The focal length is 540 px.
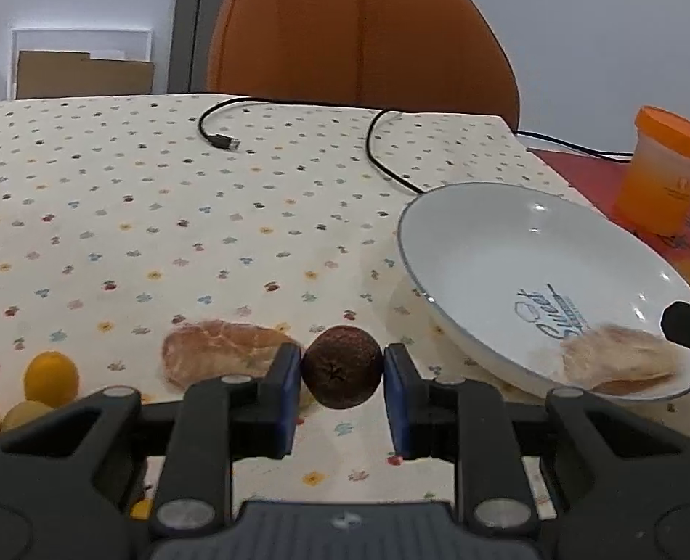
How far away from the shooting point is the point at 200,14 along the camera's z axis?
4.794 feet

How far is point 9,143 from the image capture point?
367mm

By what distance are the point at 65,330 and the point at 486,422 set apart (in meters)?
0.218

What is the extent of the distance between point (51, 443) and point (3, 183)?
320 mm

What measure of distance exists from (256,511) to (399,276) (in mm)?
268

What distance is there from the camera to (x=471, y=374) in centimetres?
27.0

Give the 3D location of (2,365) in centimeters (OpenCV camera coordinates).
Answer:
(-15.6, 4.3, 21.0)

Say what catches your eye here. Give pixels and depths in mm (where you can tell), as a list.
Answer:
- peeled citrus segment [224,350]: 230 mm
- orange chair [359,35]: 673 mm
- dark brown round fruit [342,361]: 148 mm
- black cable [221,140]
- white plate [497,252]: 355 mm

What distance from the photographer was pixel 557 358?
28.2 centimetres

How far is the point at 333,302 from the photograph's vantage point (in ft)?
0.957

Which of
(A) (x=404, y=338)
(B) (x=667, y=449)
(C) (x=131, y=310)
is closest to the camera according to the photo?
(B) (x=667, y=449)

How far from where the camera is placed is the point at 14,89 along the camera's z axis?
1.367 m

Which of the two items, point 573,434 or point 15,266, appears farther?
point 15,266

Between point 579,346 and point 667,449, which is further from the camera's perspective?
point 579,346

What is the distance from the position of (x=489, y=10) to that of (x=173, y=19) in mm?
960

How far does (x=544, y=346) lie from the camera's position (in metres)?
0.291

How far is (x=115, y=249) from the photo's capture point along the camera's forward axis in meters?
0.294

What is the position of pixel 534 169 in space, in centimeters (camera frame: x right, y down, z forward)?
(19.4, -11.0, 51.9)
